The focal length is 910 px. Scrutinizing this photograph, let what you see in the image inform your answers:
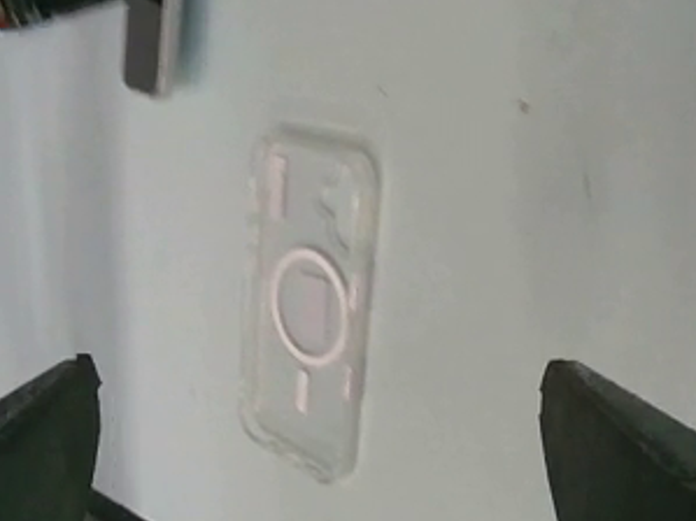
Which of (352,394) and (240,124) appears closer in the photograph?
(352,394)

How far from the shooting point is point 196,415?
0.502m

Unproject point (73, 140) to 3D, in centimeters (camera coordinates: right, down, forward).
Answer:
(-17.5, -7.6, 57.6)

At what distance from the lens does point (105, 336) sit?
57.1 cm

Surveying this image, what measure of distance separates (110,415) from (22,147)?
0.657ft

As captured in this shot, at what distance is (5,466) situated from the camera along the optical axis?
105mm

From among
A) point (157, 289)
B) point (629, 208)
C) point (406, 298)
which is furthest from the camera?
point (157, 289)

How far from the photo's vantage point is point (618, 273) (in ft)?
0.984

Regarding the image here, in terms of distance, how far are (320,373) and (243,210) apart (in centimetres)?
9.1

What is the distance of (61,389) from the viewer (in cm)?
12.7

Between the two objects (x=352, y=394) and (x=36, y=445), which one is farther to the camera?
(x=352, y=394)

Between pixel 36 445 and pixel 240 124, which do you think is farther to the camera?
pixel 240 124

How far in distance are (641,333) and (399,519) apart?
0.148 m

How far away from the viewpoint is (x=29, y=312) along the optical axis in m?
0.658

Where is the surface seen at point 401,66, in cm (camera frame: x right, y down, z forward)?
(2.1, -7.6, 36.1)

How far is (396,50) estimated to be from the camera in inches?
14.25

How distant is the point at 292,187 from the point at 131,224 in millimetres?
152

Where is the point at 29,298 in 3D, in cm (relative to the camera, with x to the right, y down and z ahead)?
(-23.2, 2.8, 65.6)

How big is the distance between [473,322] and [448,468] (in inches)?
2.49

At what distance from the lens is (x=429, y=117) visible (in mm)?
353

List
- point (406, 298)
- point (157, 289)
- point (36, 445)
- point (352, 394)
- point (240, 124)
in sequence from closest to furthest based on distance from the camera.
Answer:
point (36, 445), point (406, 298), point (352, 394), point (240, 124), point (157, 289)

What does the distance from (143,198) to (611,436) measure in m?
0.436

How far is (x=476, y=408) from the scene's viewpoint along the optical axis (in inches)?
13.83
